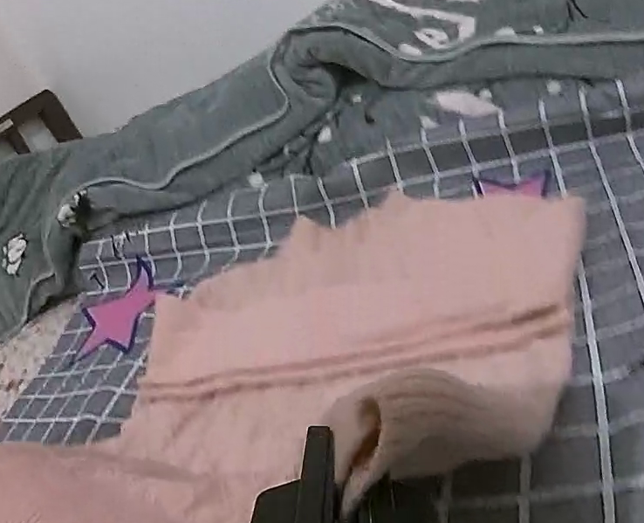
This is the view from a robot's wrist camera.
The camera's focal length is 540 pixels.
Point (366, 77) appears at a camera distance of 64.0 centimeters.
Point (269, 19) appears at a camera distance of 97.0 centimeters.
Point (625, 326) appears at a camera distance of 29.8 centimeters.
